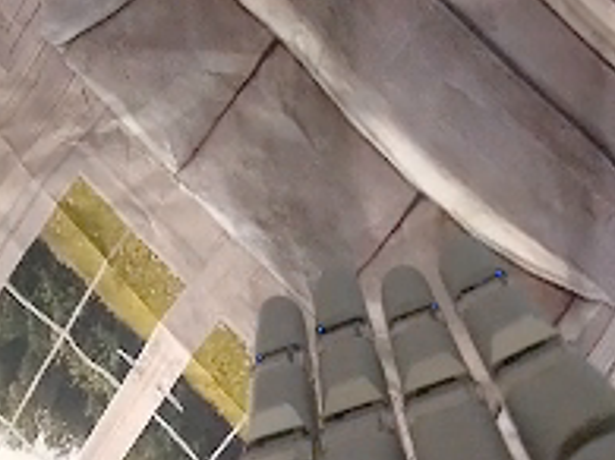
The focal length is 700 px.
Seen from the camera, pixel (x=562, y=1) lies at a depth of 0.616 meters.
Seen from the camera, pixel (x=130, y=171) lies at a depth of 0.680 meters.
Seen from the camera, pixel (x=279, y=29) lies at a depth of 0.669 meters.
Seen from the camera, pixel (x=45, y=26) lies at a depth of 0.759 meters.
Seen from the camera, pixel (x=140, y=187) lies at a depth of 0.674 meters.
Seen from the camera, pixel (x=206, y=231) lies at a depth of 0.652 meters.
